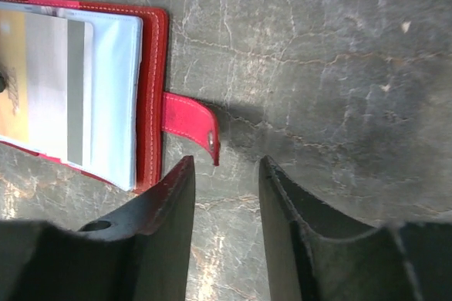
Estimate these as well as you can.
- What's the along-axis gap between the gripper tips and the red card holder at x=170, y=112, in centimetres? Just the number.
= 3.4
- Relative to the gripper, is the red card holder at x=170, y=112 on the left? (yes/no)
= Yes
